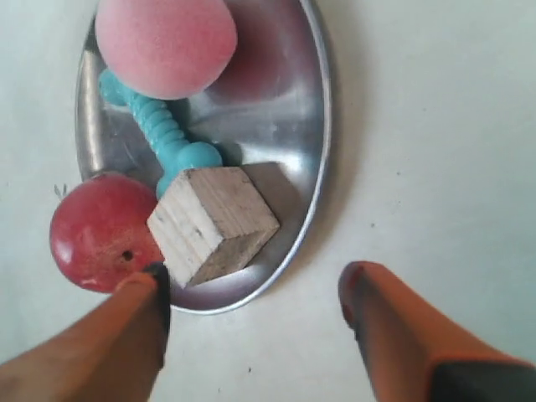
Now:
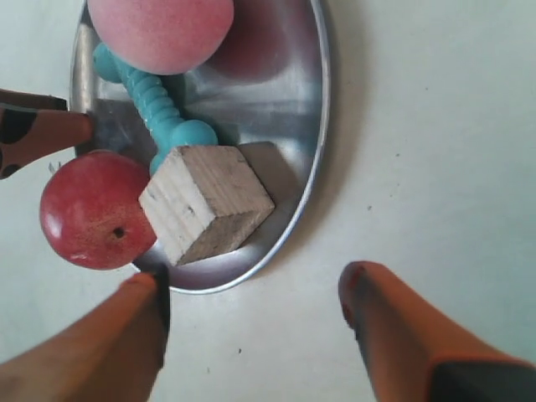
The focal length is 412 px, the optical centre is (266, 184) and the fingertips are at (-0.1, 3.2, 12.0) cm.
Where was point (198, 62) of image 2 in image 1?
[203, 87]
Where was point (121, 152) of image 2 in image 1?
[126, 174]
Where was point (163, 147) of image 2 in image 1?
[169, 170]
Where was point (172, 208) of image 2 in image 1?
[181, 230]
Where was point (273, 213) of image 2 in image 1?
[278, 232]
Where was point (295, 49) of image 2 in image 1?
[297, 73]
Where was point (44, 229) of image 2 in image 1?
[55, 255]
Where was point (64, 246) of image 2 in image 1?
[74, 272]
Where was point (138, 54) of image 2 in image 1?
[145, 82]
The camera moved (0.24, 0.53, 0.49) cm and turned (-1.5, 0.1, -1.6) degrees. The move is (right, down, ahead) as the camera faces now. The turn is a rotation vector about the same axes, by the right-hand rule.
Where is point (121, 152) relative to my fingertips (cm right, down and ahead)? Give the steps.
In image 1: (126, 174)
Lens distortion: small
With the camera's turn undone = (126, 174) rotated by (1.5, -0.1, 1.6) degrees = (126, 159)
Shift in y = 159 - 152 = 7 px, too small to triangulate
Estimated depth ≈ 34.8 cm
Right of the camera = (x - centre x) × depth / focal length = (121 - 266) × 34.8 / 412 = -12.2 cm
Down from the camera = (y - centre y) × depth / focal length = (152 - 184) × 34.8 / 412 = -2.7 cm
Offset = (right, down, depth) - fingertips = (-12.2, -2.7, 34.8) - (-0.1, 3.2, 12.0) = (-12.1, -5.9, 22.8) cm
Between the fingers? no
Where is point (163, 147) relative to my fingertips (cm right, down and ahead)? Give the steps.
In image 1: (169, 170)
Lens distortion: small
With the camera's turn undone = (169, 170) rotated by (1.5, -0.1, 1.6) degrees = (169, 156)
Shift in y = 156 - 147 = 9 px, too small to triangulate
Estimated depth ≈ 27.0 cm
Right of the camera = (x - centre x) × depth / focal length = (163 - 266) × 27.0 / 412 = -6.8 cm
Down from the camera = (y - centre y) × depth / focal length = (147 - 184) × 27.0 / 412 = -2.4 cm
Offset = (right, down, depth) - fingertips = (-6.8, -2.4, 27.0) - (-0.1, 3.2, 12.0) = (-6.7, -5.6, 15.0) cm
Between the fingers? no
